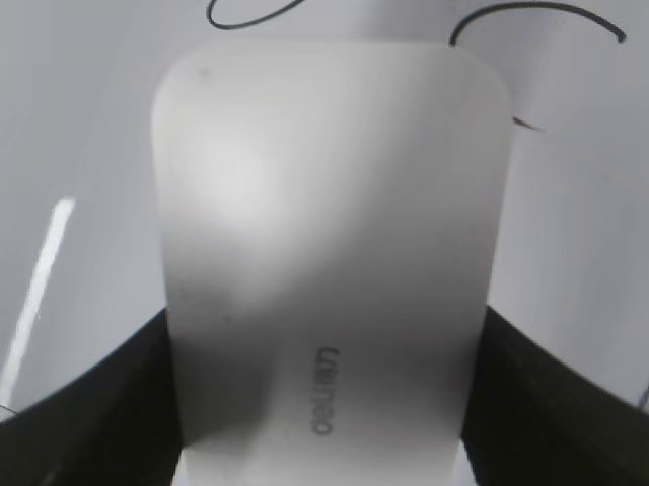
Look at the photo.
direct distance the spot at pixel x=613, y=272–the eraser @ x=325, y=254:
22.5 centimetres
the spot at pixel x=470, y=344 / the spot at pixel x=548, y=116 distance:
19.7 centimetres
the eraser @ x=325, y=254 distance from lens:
9.0 centimetres
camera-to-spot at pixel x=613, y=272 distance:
25.9 centimetres
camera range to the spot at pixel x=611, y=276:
25.9 centimetres
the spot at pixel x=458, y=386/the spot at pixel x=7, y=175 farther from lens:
the spot at pixel x=7, y=175
